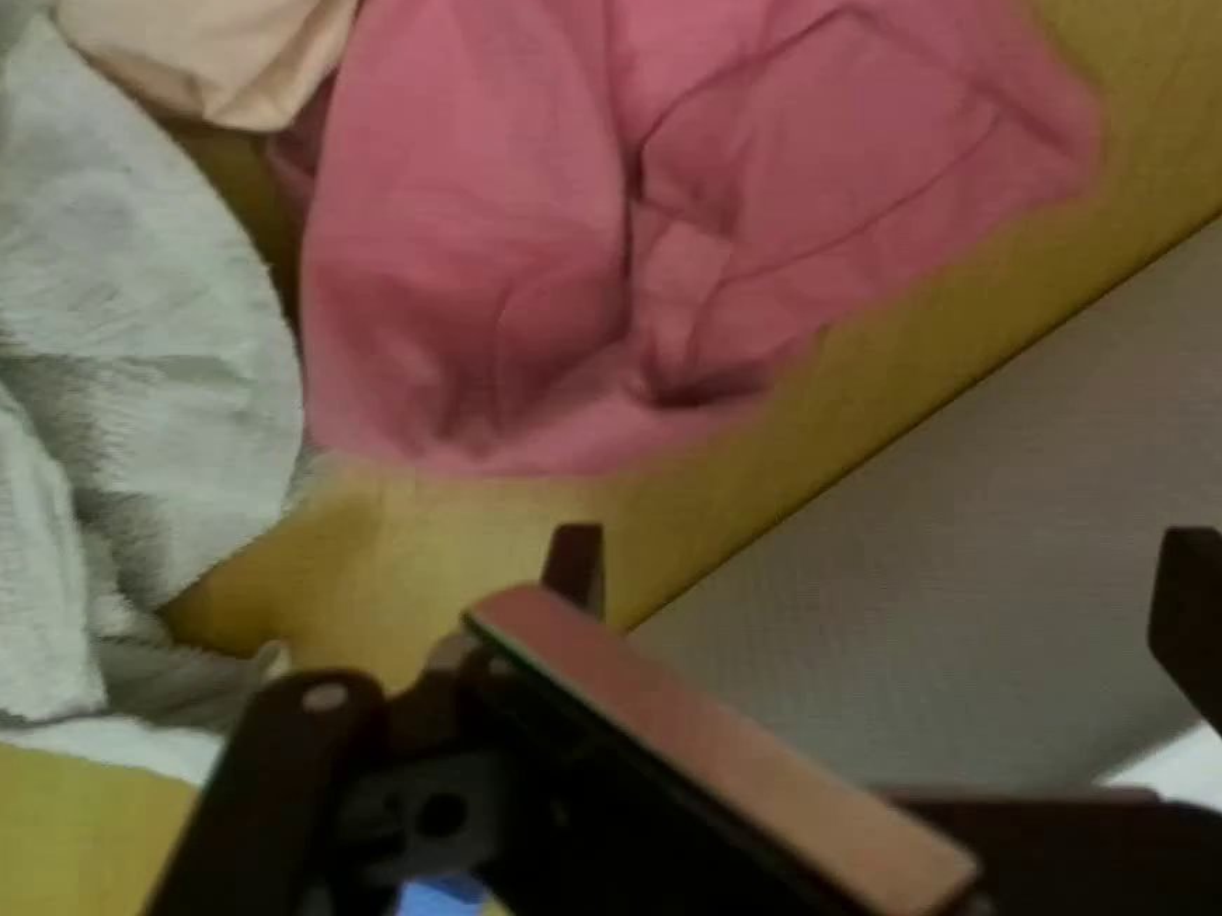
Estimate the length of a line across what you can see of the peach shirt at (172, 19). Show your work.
Physical span: about 6.9 cm
Edge pixels: (58, 19), (351, 19)
Apparent span = 351 - 58 = 293 px
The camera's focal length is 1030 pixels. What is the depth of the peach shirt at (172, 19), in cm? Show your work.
Distance from the camera = focal length * physical span / apparent span = 1030 * 6.9 / 293 = 24.3 cm
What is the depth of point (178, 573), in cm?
32.2
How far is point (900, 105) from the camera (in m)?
0.281
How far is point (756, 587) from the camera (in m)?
0.329
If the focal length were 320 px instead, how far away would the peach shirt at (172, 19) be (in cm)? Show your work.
Distance from the camera = focal length * physical span / apparent span = 320 * 6.9 / 293 = 7.5 cm
